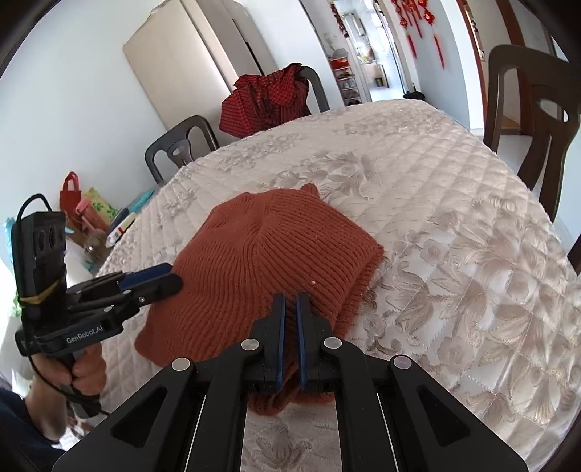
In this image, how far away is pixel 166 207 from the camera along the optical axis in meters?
0.46

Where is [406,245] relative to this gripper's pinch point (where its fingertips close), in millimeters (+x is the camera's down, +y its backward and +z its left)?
(-35, -23, -86)

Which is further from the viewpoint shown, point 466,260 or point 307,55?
point 307,55

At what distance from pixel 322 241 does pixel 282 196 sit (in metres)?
0.08

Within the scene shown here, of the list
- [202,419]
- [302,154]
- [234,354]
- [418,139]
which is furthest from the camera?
[302,154]

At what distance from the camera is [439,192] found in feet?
0.57

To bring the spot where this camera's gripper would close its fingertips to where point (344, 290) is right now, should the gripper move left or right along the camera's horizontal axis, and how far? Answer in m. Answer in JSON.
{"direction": "right", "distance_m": 0.029}

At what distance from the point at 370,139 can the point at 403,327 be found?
0.953ft

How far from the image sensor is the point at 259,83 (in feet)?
2.32

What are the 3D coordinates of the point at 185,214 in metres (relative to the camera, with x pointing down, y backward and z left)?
(-0.053, -0.373, 0.188)

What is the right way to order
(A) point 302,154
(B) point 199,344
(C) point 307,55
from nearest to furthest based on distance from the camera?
(B) point 199,344, (A) point 302,154, (C) point 307,55

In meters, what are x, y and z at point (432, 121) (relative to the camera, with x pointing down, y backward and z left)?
(-0.208, -0.280, -0.243)

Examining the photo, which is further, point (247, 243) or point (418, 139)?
point (418, 139)

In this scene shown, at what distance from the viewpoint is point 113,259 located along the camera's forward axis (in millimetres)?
392

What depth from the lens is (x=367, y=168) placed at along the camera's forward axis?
24.6 centimetres

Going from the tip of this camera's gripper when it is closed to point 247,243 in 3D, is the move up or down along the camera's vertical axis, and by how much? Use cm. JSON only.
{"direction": "up", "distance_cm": 3.7}

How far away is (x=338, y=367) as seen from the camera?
6.6 centimetres

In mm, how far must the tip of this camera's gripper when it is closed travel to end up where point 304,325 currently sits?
42

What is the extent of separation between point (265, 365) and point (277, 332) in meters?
0.02

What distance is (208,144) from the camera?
0.83m

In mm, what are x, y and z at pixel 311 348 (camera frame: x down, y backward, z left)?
(38, -75, -8)

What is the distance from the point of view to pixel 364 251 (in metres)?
0.13

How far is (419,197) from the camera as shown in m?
0.18

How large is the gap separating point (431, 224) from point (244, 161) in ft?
1.31

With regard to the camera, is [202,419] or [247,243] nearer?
[202,419]

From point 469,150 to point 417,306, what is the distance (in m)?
0.23

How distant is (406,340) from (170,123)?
1455 mm
